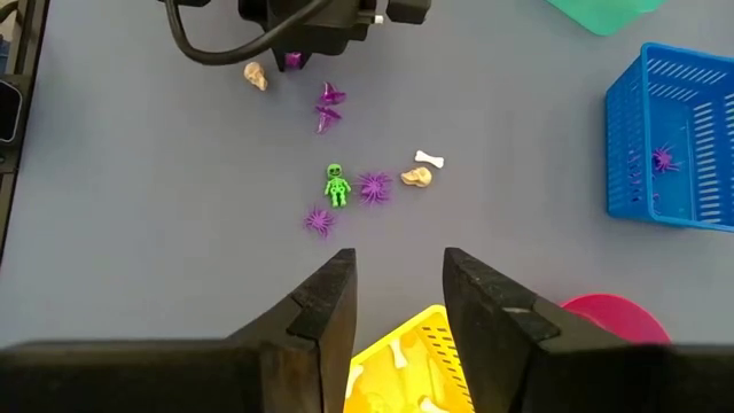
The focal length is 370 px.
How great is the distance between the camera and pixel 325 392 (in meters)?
0.062

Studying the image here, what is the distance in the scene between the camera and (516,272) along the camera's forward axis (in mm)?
315

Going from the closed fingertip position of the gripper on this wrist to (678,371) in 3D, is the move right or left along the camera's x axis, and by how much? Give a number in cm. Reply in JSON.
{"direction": "right", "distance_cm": 2.0}

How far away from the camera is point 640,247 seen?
0.335 m

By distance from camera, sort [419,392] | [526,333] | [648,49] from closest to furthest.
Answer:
[526,333], [419,392], [648,49]

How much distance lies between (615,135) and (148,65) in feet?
1.341

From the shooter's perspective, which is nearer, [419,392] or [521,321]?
[521,321]

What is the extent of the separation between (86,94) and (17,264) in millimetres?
137

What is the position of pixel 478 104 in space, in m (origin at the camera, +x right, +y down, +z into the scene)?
(0.101, -0.091, 0.341)

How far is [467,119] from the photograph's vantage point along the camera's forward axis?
337 mm

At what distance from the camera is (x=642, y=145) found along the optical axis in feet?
0.971

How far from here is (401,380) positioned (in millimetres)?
286

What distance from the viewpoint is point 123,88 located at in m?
0.302

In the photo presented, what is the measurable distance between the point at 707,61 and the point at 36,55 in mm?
557

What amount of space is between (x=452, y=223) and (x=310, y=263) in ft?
0.401

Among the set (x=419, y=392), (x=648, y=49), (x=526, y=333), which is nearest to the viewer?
(x=526, y=333)

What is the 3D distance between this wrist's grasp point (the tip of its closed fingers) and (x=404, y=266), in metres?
0.198

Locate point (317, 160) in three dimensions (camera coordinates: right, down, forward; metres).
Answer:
(-0.042, -0.037, 0.311)

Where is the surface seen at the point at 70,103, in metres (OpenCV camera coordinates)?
(-0.236, -0.080, 0.295)

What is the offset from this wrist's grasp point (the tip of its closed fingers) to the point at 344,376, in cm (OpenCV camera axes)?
(-1.6, 1.9, -2.7)

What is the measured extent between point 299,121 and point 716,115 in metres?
0.380

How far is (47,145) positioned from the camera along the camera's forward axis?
0.287 m

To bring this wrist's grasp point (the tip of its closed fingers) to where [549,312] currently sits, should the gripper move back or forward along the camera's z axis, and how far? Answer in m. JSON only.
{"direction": "back", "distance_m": 0.042}

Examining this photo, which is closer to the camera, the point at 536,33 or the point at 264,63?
the point at 264,63

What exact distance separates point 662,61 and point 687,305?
0.216 metres

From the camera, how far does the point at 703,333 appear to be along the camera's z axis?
1.072ft

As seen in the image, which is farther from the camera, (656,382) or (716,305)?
(716,305)
